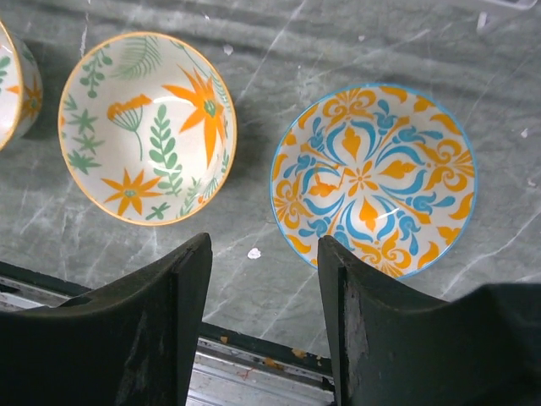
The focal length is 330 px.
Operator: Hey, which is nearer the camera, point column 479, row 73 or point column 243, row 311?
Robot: Point column 479, row 73.
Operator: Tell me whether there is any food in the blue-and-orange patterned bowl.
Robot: No, the blue-and-orange patterned bowl has no food in it.
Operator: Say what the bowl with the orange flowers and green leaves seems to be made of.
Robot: It seems to be made of glazed ceramic.
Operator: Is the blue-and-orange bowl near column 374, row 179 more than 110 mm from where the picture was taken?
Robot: Yes.
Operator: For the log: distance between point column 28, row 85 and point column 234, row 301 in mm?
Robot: Roughly 221 mm.
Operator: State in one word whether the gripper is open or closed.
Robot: Open
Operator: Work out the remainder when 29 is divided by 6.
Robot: The remainder is 5
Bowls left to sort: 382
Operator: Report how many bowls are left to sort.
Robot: 382 bowls
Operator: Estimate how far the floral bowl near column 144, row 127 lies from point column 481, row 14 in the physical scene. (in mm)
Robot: Roughly 254 mm.
